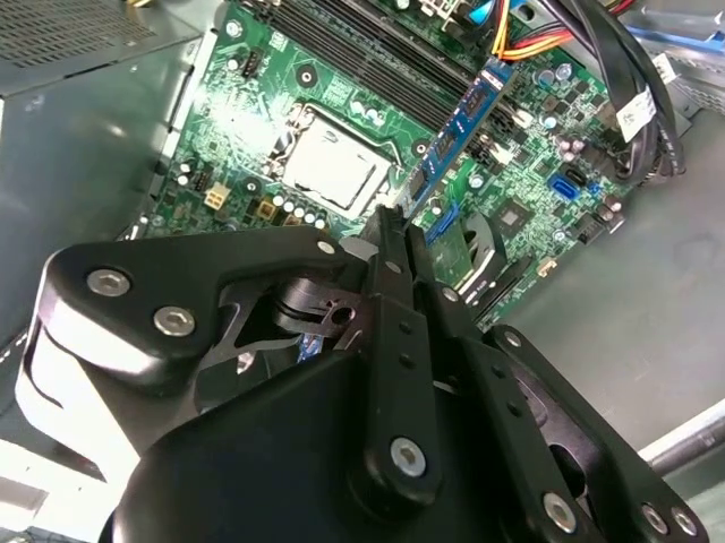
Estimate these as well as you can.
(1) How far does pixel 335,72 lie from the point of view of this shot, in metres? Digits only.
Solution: 0.239
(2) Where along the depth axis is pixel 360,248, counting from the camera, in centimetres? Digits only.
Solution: 13.7
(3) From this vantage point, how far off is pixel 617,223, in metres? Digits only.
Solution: 0.258
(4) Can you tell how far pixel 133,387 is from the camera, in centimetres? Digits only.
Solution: 7.1
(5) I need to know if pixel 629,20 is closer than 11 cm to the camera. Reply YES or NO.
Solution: NO
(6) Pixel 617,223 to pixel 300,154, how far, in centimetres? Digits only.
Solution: 18.8
